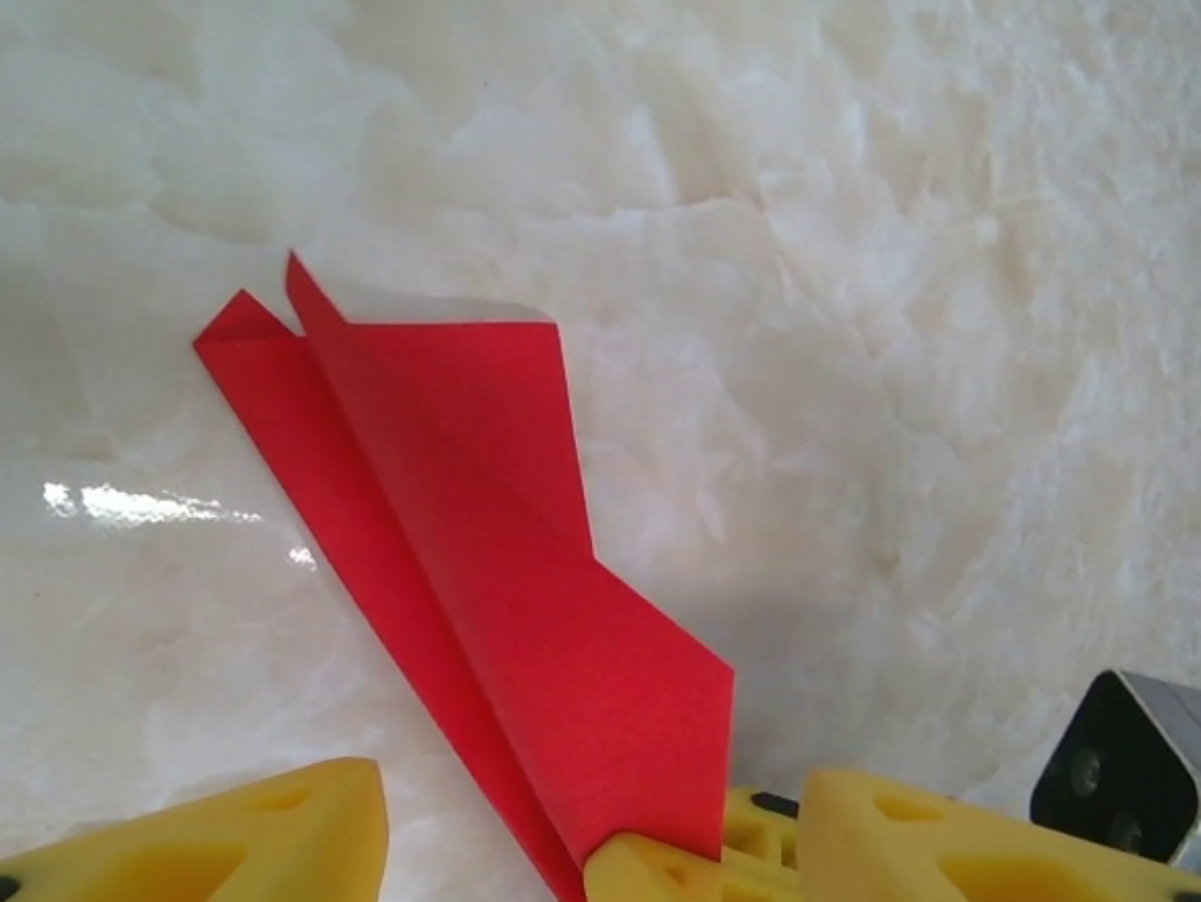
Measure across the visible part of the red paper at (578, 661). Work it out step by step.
Actual size ≈ 12.2 cm
Endpoints: (366, 324), (699, 853)
Size in pixels = √((699 - 366)² + (853 - 324)²) = 625 px
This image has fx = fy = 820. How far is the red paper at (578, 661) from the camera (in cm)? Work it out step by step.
Depth = focal length × actual size / size in pixels = 820 × 12.2 / 625 = 16.0 cm
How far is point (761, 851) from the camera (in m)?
0.16
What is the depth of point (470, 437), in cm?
17.9
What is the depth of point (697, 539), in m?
0.22
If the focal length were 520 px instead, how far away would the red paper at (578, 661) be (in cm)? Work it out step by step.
Depth = focal length × actual size / size in pixels = 520 × 12.2 / 625 = 10.2 cm
